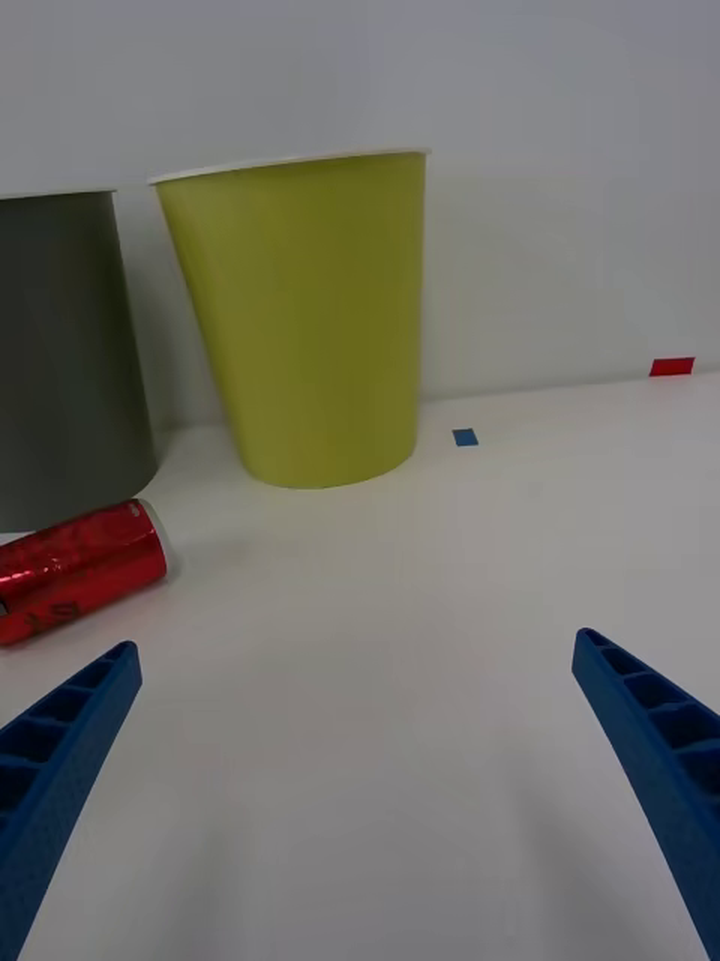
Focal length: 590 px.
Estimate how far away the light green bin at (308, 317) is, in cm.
40.8
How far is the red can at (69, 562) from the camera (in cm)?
34.0
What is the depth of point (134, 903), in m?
0.201
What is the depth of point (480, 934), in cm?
18.3
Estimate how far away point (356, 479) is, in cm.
46.6
